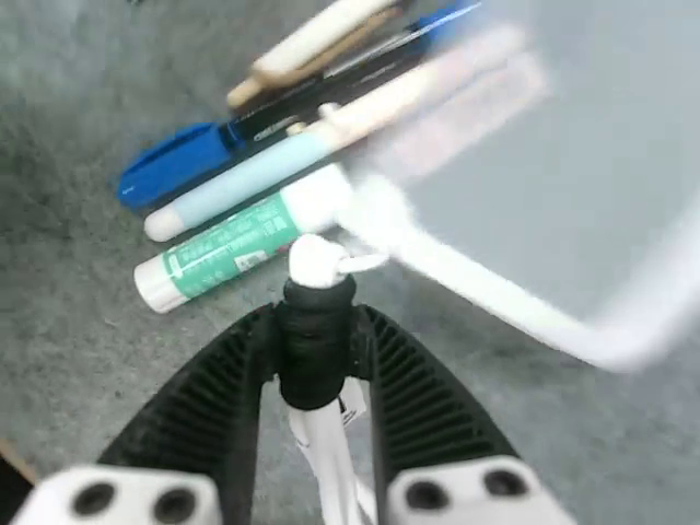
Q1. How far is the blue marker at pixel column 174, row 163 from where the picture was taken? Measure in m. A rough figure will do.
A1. ~0.16 m

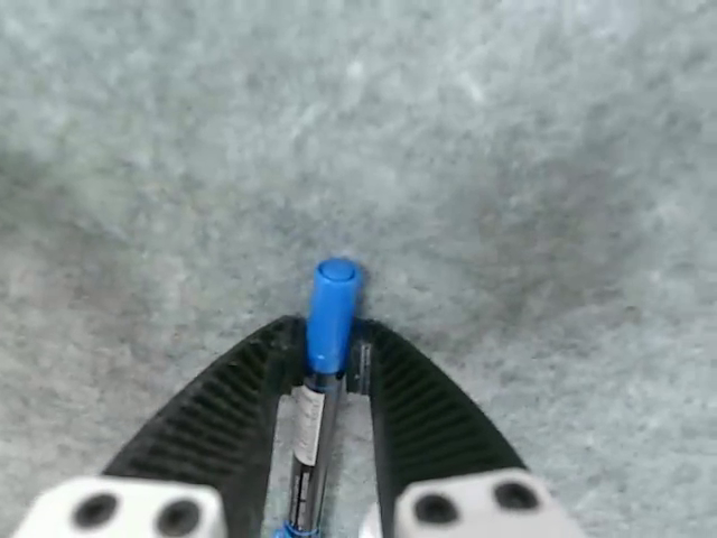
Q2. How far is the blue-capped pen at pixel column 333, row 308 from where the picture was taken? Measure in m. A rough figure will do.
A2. ~0.12 m

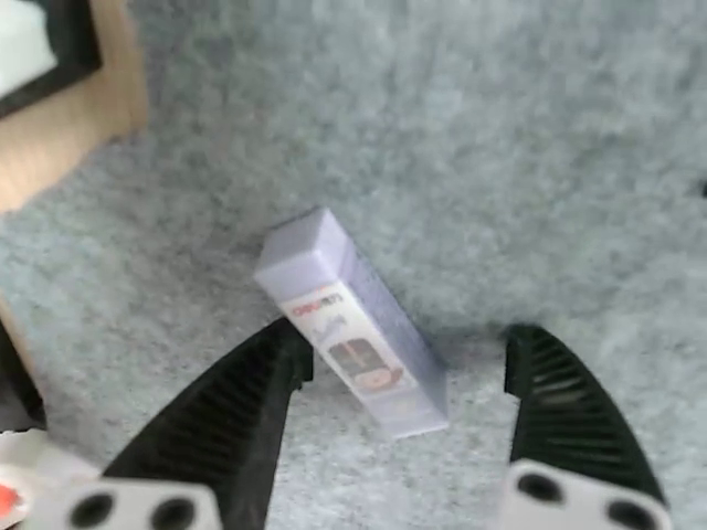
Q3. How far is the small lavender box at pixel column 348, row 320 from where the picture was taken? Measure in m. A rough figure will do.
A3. ~0.11 m

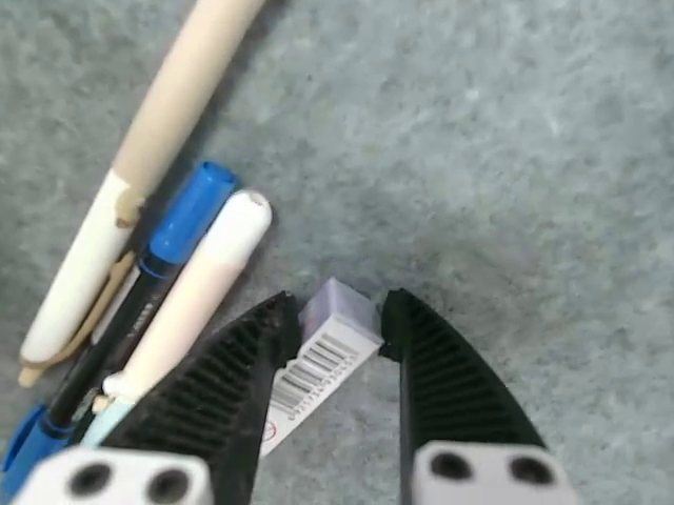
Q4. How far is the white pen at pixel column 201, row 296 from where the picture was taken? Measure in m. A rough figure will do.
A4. ~0.12 m

